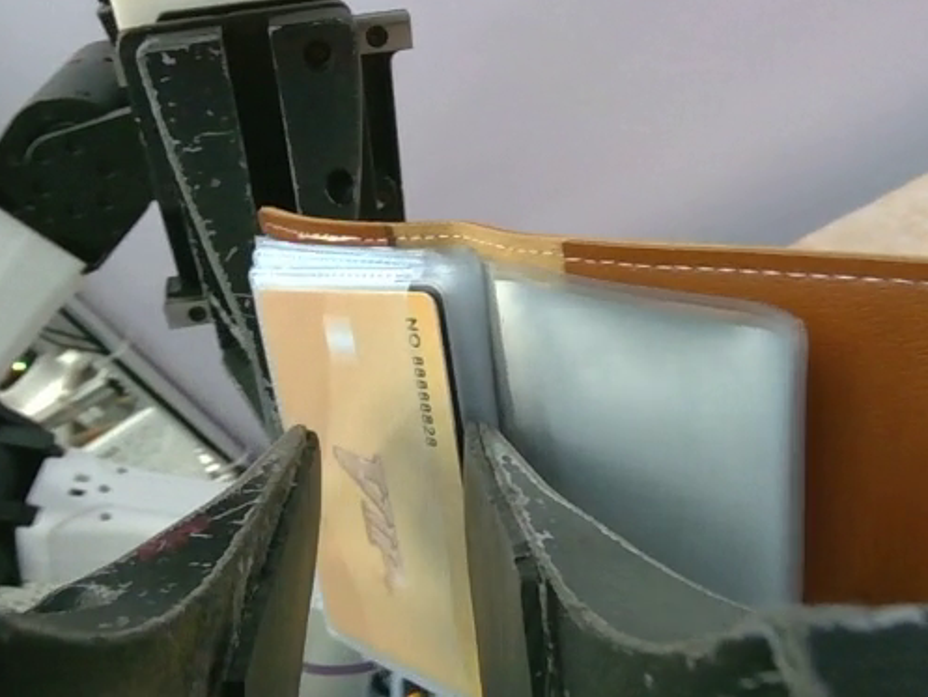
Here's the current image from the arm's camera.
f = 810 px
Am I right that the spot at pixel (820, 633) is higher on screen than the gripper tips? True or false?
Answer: False.
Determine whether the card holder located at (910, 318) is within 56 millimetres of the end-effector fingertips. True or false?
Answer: False.
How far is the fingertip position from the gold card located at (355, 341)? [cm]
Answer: 2.1
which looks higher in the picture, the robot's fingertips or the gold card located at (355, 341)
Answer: The gold card located at (355, 341).
